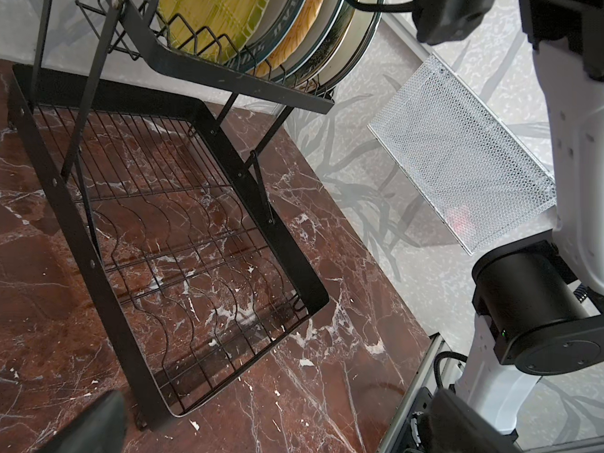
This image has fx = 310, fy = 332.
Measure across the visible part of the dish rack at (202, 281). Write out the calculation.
Physical span ~ 32.9 cm
Edge pixels: (55, 215), (327, 98)
Span in pixels = sqrt((327 - 55)**2 + (215 - 98)**2) = 296 px
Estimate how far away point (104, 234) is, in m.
0.379
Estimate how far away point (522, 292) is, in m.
0.267
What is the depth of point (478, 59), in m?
0.651
